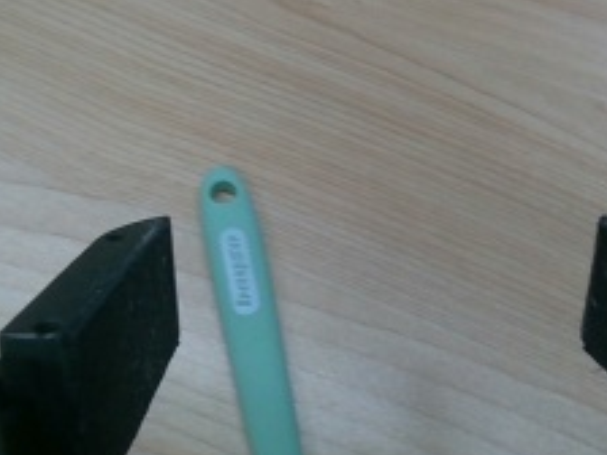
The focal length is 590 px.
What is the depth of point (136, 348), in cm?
8.3
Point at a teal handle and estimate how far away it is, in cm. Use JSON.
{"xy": [234, 247], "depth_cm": 15.6}
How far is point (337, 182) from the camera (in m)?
0.175
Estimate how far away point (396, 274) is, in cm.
16.4
